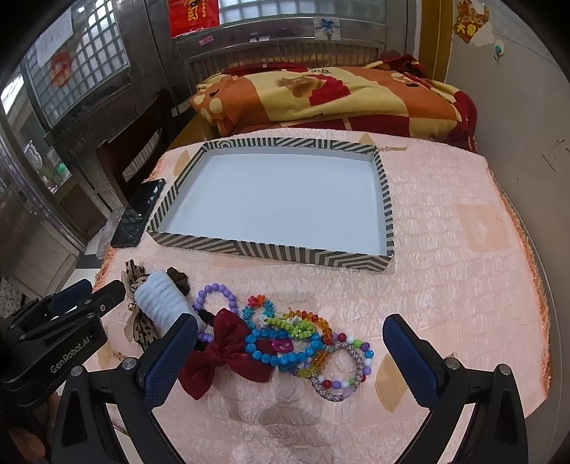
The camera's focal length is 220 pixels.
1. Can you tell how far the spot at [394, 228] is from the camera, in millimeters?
280 millimeters, roughly.
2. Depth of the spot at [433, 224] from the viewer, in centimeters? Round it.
It's 28 centimeters away.
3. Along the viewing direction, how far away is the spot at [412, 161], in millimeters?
350 millimeters, roughly.
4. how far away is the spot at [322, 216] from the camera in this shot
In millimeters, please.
Its depth is about 297 millimeters.
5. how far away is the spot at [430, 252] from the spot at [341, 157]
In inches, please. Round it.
Roughly 9 inches.
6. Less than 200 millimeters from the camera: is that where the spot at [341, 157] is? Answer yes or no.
No.
